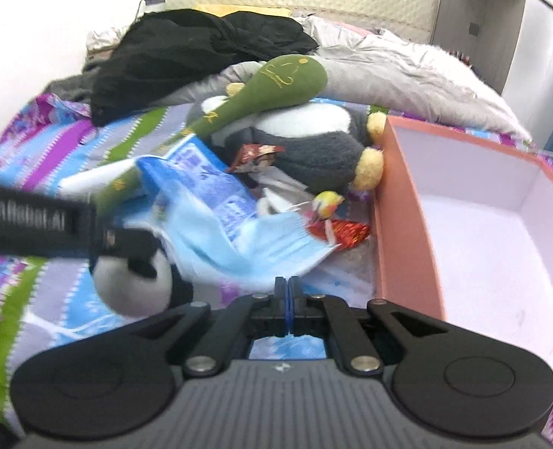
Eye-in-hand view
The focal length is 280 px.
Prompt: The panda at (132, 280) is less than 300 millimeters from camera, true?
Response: yes

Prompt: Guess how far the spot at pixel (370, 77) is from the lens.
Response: 545 millimeters

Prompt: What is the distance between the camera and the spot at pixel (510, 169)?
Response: 334 millimeters

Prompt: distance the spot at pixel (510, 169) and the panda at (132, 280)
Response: 518 millimeters

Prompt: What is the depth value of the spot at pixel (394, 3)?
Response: 1289 millimeters

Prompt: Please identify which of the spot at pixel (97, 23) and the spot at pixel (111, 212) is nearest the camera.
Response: the spot at pixel (111, 212)

